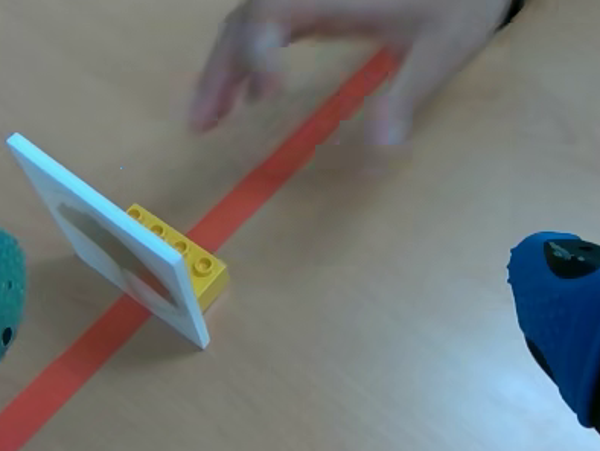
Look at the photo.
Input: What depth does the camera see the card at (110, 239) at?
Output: It's 10.1 inches away.
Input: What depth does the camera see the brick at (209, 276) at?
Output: It's 11.9 inches away.
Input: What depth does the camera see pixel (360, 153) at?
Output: It's 14.2 inches away.
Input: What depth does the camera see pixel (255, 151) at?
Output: It's 14.3 inches away.
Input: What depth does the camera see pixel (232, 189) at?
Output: It's 13.8 inches away.
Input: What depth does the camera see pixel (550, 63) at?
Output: It's 15.4 inches away.
